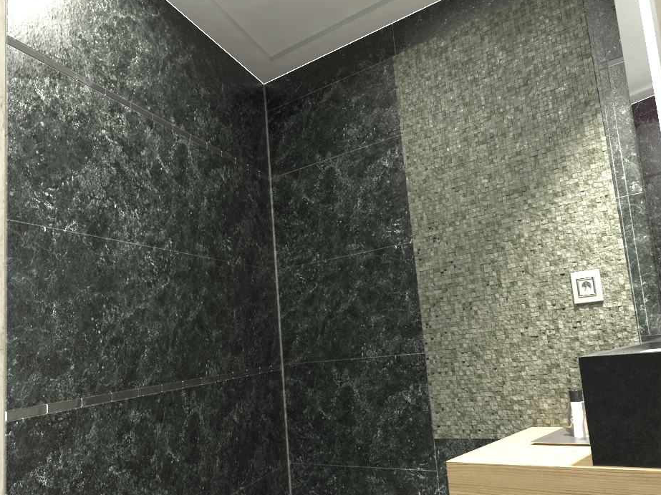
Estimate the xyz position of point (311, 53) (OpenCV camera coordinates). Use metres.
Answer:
(-0.11, -1.11, 3.59)

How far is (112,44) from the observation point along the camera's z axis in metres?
2.58

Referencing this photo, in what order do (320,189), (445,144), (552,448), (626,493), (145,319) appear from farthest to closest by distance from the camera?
(320,189)
(445,144)
(145,319)
(552,448)
(626,493)

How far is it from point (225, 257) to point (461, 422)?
4.62 ft

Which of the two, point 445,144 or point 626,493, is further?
point 445,144

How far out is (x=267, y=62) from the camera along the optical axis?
3.69 metres

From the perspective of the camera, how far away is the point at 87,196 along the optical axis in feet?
7.69

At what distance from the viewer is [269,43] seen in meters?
3.52

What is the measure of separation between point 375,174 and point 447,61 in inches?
27.3

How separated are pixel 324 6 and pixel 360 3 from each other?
18 cm

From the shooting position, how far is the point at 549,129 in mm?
2591

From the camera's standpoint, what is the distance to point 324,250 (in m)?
3.54

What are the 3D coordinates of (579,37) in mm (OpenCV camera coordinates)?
(1050, -893, 2509)

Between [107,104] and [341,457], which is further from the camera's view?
[341,457]

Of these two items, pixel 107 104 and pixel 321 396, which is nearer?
pixel 107 104

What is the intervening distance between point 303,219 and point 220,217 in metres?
0.58

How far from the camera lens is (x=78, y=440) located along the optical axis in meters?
2.17

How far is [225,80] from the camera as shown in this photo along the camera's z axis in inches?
137

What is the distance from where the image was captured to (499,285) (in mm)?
2739

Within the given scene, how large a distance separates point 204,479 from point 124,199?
48.7 inches

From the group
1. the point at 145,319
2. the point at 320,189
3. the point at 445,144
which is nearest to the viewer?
the point at 145,319

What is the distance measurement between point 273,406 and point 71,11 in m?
2.18

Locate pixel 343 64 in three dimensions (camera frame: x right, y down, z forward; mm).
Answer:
(74, -1024, 3509)
